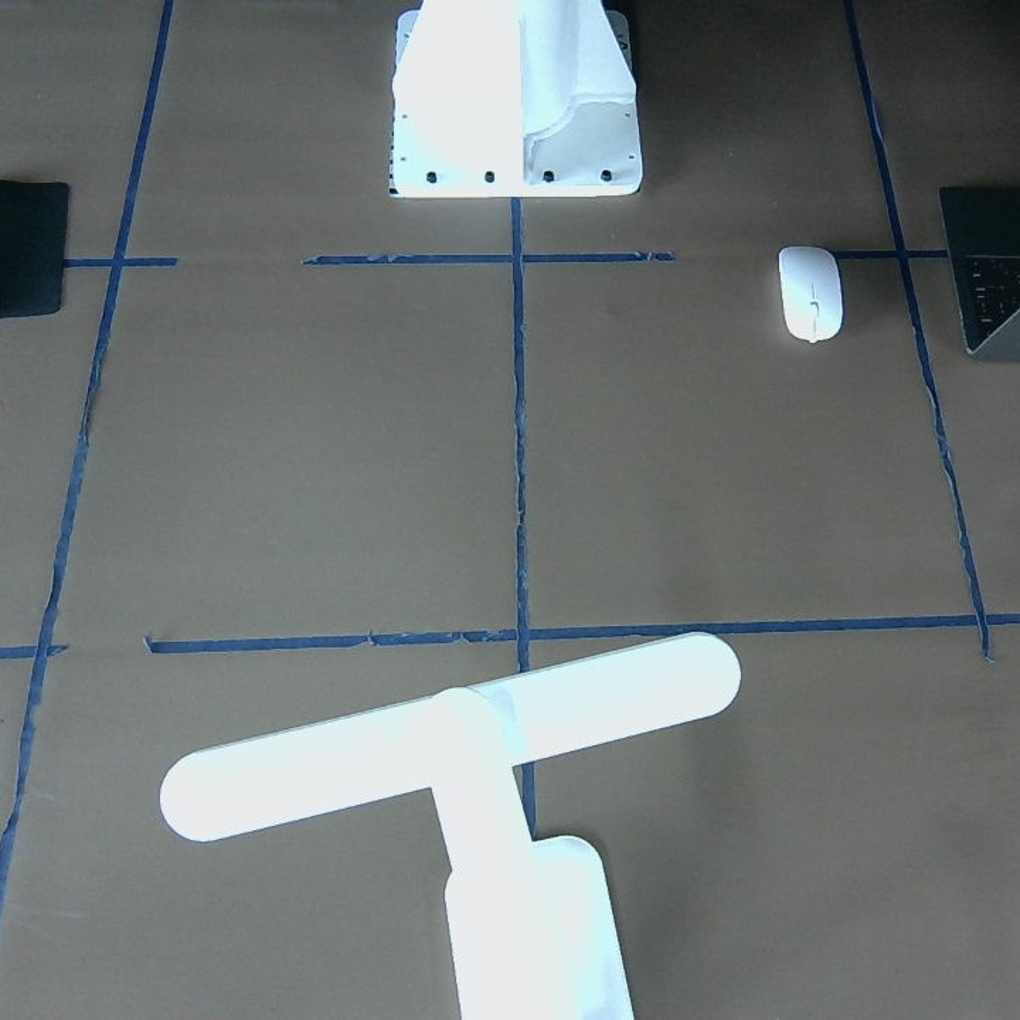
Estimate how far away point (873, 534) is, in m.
0.886
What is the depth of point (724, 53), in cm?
112.8
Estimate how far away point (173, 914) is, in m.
0.737
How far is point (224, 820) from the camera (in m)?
0.443
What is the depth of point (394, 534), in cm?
87.3
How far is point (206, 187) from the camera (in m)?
1.015
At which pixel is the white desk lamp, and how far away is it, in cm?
(531, 927), 42.0 cm
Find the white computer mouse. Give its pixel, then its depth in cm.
(809, 276), 97.4 cm
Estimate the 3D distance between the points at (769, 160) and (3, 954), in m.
1.012
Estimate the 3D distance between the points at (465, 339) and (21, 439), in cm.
41.4
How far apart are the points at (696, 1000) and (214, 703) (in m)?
0.446
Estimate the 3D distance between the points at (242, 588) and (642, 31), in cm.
77.5
